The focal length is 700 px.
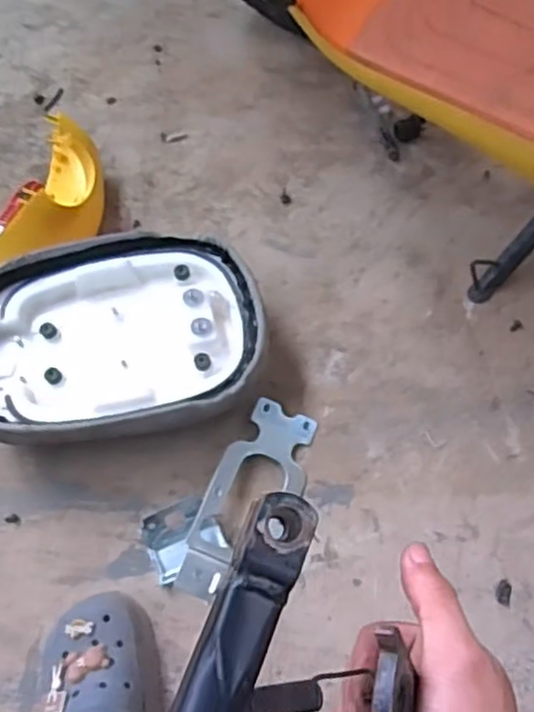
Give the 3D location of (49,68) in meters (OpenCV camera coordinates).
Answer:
(-0.372, -0.490, 1.272)

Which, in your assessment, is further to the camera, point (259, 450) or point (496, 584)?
point (259, 450)

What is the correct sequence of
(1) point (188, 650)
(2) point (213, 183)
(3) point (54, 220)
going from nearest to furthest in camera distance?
(1) point (188, 650) → (3) point (54, 220) → (2) point (213, 183)

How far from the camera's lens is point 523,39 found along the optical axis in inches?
31.87

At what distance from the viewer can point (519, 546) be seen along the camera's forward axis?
0.76 metres

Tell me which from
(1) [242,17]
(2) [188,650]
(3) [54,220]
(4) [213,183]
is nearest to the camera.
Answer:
(2) [188,650]

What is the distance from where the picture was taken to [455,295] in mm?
951

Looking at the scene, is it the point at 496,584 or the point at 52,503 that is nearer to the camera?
the point at 496,584

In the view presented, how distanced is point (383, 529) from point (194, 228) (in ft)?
1.72

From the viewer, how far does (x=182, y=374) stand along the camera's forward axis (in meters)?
0.83

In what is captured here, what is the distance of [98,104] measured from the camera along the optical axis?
3.968ft

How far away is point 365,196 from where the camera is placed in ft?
3.48

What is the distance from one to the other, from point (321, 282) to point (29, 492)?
0.47m

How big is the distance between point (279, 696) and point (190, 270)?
0.69 m

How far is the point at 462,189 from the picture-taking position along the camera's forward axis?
1.05 metres

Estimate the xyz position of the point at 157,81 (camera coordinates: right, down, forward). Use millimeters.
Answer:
(-183, -456, 1237)

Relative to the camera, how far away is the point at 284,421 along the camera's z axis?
0.85 meters

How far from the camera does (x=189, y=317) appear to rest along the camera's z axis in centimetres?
87.7

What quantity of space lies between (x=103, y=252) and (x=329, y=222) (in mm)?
326

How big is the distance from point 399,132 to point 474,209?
7.35 inches

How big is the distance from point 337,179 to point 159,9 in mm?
526

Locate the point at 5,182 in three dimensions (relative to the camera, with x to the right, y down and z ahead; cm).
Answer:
(-40.5, -26.6, 113.6)

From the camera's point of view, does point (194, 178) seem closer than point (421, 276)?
No
